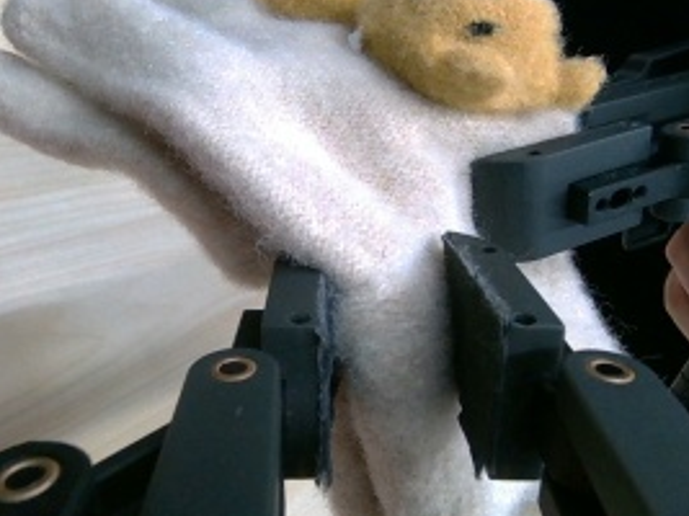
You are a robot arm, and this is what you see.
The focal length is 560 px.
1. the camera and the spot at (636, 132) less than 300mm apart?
Yes
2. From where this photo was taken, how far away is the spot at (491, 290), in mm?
77mm
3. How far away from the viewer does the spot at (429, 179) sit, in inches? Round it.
4in
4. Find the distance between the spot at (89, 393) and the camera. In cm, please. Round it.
24cm
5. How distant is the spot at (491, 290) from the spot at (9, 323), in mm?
229mm
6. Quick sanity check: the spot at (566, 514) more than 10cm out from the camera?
No
